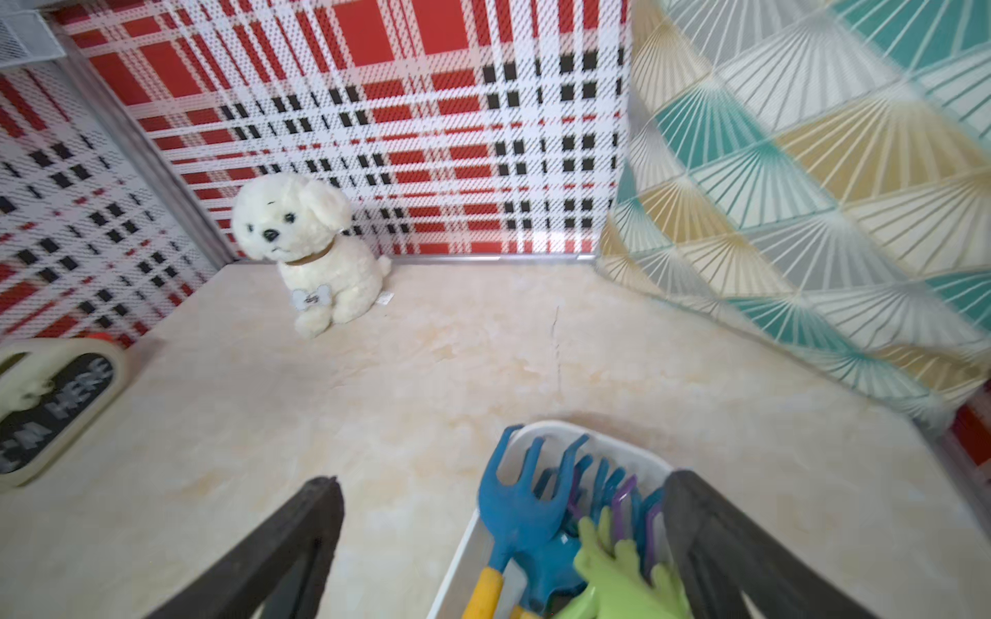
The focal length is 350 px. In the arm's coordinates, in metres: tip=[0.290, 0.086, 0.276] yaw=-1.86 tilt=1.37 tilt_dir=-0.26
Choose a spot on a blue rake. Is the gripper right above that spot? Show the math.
Blue rake: at (514, 515)
Spot straight below the gripper: below the image
Error right in the image ≈ -0.015 m
Error up in the image ≈ 0.075 m
Image right, in the arm's axes = (cos(yaw), sin(yaw)) = (cos(-1.86), sin(-1.86)) = (-0.285, -0.958)
Image up, in the arm's axes = (-sin(yaw), cos(yaw)) = (0.958, -0.285)
Move = error right · image right + error up · image up = -0.015 · (-0.285, -0.958) + 0.075 · (0.958, -0.285) = (0.076, -0.007) m
Goal = tip + move = (0.290, 0.086) + (0.076, -0.007) = (0.366, 0.079) m
Length of the move = √(0.076² + (-0.007)²) = 0.076 m
Lined up (within 0.02 m)? 0.076 ≥ 0.02, so no
